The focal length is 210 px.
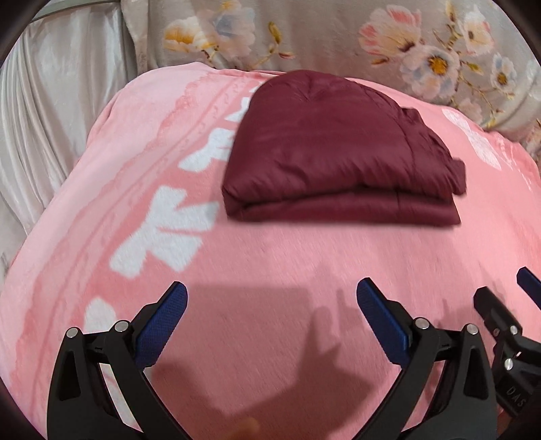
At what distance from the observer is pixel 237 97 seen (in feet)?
1.32

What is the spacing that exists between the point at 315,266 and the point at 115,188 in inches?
11.32

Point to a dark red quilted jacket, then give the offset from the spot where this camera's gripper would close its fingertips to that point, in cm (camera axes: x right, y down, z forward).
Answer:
(338, 152), offset (5.2, -8.6, 1.6)

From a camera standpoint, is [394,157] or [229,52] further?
[229,52]

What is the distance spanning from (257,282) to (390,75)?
0.64 m

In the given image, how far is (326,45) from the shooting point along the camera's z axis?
0.38 m

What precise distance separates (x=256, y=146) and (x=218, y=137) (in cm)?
16.4

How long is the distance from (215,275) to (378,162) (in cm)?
15.2

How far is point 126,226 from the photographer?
0.19 m

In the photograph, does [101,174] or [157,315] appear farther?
[101,174]

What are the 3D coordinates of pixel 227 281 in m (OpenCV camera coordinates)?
(-0.032, 0.046, 0.148)

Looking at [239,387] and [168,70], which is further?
[168,70]

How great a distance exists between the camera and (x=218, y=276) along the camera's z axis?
15.1 centimetres

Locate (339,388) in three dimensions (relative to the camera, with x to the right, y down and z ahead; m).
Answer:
(0.043, 0.106, 0.093)

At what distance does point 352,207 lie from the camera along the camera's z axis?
16.2 centimetres

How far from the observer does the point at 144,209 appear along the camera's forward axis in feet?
0.66

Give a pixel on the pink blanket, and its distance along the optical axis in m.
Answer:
[142, 142], 0.317 m

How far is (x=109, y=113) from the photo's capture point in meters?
0.36

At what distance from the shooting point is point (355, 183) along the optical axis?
152 mm
